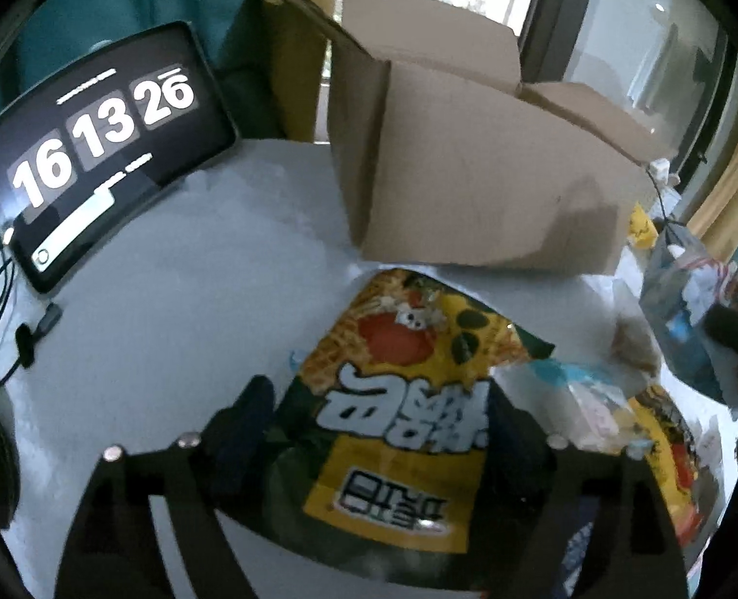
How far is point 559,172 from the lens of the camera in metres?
0.148

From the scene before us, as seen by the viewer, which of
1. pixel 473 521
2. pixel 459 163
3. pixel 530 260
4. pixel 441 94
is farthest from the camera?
pixel 530 260

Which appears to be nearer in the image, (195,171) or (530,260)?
(530,260)

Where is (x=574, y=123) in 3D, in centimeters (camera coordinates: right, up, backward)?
(23.9, 20.7, -23.9)

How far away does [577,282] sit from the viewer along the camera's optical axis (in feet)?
0.769

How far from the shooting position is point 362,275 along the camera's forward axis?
0.194 meters

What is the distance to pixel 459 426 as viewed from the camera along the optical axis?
0.110 m

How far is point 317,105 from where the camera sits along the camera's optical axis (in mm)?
286

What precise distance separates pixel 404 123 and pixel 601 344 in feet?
0.748

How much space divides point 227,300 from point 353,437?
11.0cm

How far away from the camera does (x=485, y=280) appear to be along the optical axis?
211 mm

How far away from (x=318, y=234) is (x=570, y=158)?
0.608 ft

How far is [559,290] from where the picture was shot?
0.222m

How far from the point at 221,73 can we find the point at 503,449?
370 millimetres

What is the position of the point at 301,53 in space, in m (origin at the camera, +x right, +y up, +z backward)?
(-0.072, 0.263, -0.231)

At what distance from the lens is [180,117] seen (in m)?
0.194

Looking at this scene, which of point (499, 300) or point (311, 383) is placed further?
point (499, 300)
